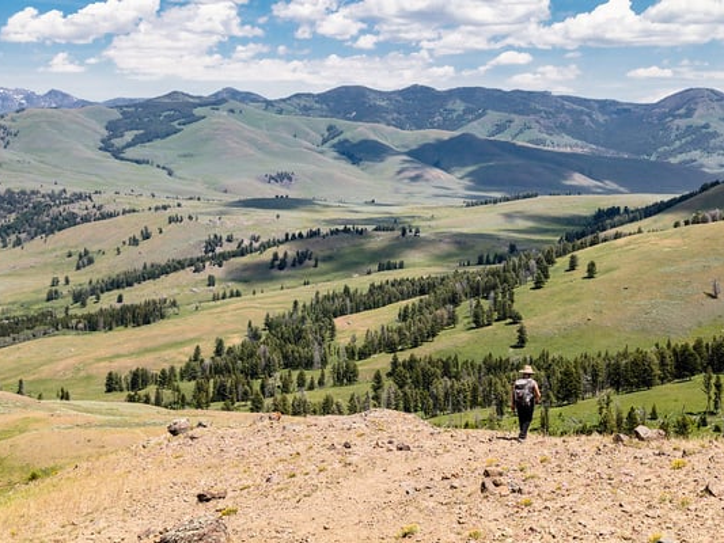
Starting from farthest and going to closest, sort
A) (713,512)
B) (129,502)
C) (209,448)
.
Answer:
(209,448), (129,502), (713,512)

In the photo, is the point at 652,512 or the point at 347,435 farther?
the point at 347,435

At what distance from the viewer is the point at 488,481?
34.6 metres

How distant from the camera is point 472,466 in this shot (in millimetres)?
38520

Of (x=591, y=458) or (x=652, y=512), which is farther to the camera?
(x=591, y=458)

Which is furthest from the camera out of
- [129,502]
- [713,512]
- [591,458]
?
[129,502]

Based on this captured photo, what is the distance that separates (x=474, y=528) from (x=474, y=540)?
1.02m

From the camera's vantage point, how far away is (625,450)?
1482 inches

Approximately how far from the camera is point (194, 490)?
45.6 meters

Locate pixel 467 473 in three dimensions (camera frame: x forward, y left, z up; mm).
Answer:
(37589, -5962, -11386)

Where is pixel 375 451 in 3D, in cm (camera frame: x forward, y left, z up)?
(4513, -92, -1218)

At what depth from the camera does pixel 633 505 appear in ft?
99.0

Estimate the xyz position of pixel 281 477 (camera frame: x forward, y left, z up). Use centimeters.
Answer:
(4429, 528, -1363)

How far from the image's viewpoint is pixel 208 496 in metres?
42.7

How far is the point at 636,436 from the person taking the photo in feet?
133

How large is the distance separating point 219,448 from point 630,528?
34546mm

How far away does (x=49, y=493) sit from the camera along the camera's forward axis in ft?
174

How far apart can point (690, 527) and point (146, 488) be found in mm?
35973

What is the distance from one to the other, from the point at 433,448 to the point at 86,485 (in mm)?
28327

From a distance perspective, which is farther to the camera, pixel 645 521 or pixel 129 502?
pixel 129 502

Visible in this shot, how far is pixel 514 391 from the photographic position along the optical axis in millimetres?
43532

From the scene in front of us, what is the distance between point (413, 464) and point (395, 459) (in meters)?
2.09

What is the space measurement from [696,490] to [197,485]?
104ft
